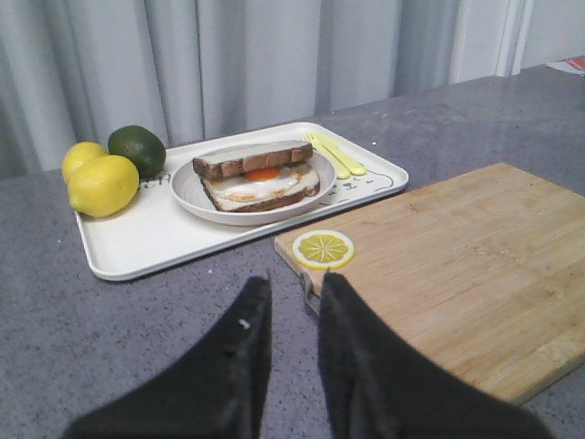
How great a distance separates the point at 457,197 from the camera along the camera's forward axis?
510mm

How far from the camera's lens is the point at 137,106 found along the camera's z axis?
0.67 m

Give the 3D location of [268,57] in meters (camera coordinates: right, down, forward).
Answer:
(-0.043, -0.245, 0.776)

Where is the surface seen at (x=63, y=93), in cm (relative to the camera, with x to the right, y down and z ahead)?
(-32.2, -14.8, 63.2)

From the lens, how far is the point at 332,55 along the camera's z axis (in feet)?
2.68

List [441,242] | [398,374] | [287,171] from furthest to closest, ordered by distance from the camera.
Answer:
[287,171] → [441,242] → [398,374]

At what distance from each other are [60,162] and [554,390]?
25.38 inches

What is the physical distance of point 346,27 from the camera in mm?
806

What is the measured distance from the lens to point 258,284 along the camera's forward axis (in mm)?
112

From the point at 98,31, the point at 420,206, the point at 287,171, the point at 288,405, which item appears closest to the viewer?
the point at 288,405

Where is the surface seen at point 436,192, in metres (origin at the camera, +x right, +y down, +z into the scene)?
(0.166, -0.008, 0.520)

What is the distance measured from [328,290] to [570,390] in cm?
29.0

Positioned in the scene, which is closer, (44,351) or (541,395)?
(541,395)

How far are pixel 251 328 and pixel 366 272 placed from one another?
1.041ft

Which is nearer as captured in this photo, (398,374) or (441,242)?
(398,374)

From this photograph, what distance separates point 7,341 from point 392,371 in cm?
38.4

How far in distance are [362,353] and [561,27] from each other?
47.88 inches

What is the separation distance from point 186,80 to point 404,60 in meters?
0.45

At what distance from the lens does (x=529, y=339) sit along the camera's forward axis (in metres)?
0.33

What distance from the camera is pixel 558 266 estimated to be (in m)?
0.40

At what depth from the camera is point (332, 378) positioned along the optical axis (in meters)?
0.10

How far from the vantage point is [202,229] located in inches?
19.29

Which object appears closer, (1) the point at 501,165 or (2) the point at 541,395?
(2) the point at 541,395
